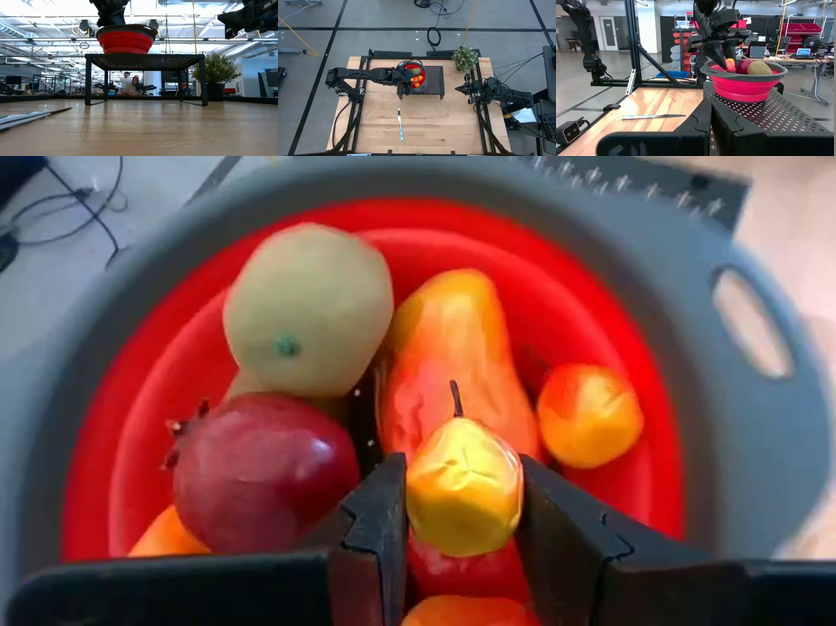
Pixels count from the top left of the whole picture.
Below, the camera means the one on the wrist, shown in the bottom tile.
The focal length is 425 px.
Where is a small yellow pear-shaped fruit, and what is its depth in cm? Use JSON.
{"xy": [463, 486], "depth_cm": 8.2}
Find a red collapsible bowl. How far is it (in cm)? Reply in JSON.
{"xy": [118, 438], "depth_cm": 13.9}
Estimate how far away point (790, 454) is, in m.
0.093
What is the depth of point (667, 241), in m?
0.115
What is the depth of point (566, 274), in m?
0.135
